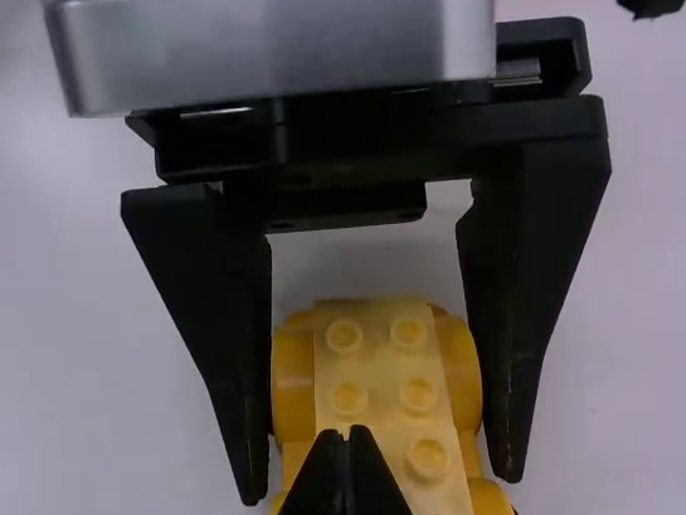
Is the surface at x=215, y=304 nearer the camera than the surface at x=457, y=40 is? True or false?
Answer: False.
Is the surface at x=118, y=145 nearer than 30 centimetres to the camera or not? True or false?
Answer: True.
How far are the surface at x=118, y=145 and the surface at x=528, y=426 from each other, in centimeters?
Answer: 21.2
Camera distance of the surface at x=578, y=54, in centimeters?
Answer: 10.1
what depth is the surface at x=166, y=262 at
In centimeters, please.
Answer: 10.2
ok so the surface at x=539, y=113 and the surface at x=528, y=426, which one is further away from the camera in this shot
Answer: surface at x=528, y=426
